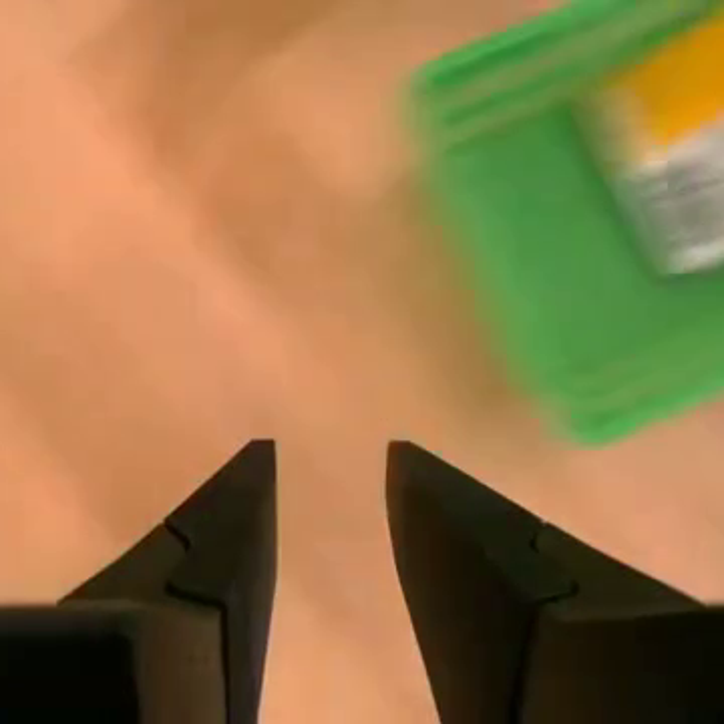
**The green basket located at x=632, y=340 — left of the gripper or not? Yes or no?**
no

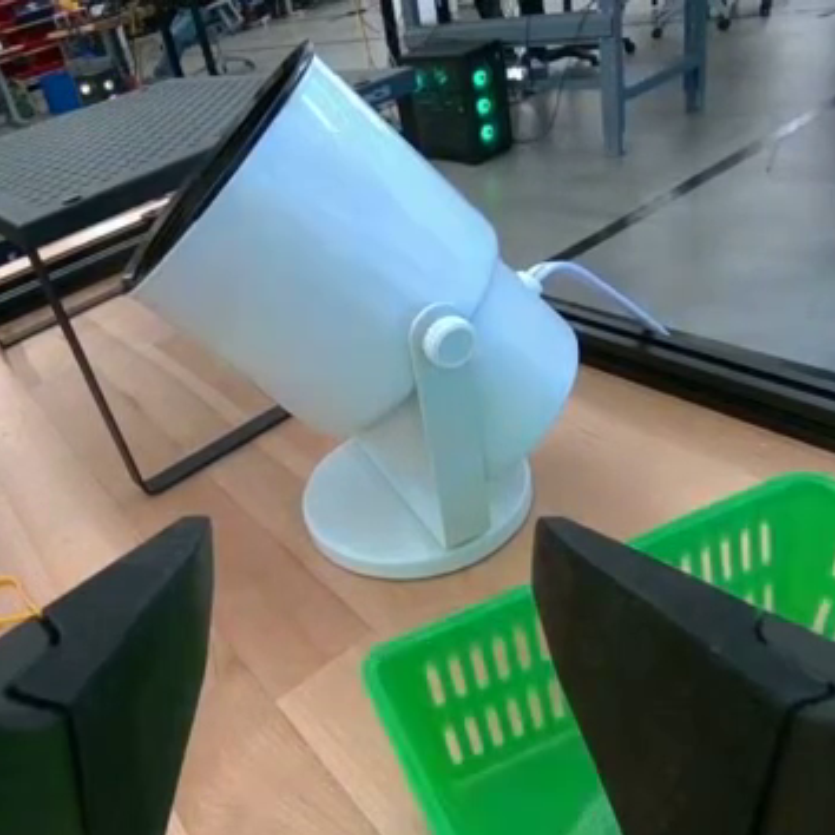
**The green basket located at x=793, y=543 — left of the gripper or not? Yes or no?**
no

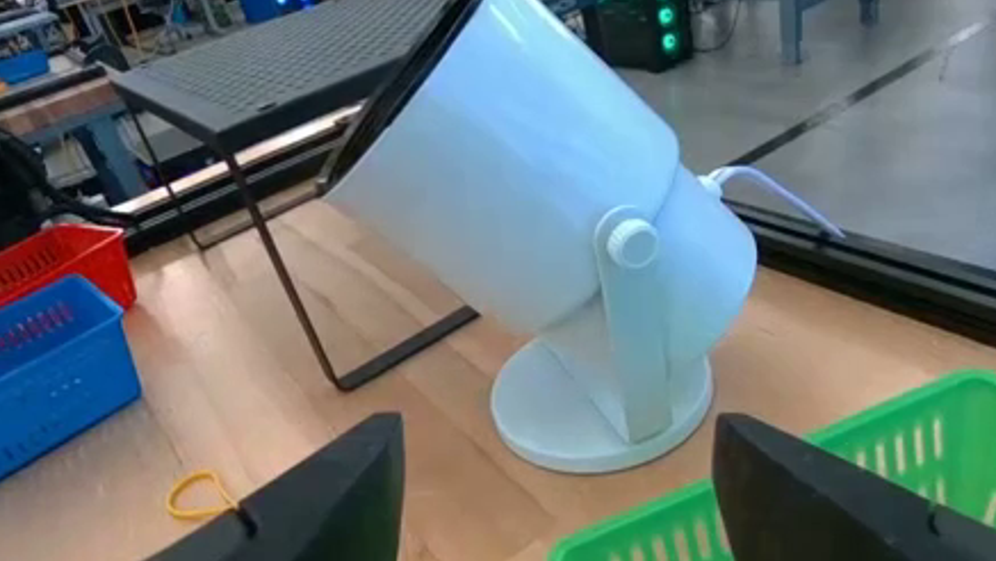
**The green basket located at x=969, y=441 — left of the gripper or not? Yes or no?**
no

